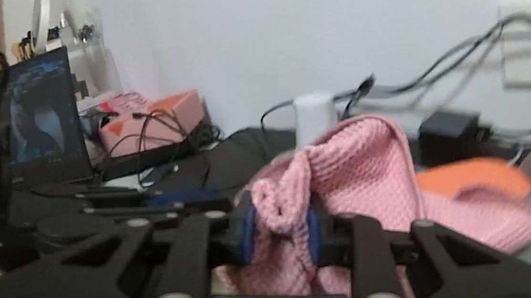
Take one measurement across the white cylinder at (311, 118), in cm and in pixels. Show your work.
Real span ≈ 5.4 cm
Edge pixels: (295, 120), (337, 117)
Span in pixels = √((337 - 295)² + (120 - 117)²) = 42 px
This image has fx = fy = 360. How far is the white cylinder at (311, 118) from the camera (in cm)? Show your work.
Depth = focal length × real span / span in pixels = 360 × 5.4 / 42 = 46.3 cm
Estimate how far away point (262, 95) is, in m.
0.626
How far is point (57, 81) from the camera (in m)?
0.555
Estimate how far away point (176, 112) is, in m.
0.619
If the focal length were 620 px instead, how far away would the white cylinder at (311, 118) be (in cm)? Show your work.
Depth = focal length × real span / span in pixels = 620 × 5.4 / 42 = 79.7 cm
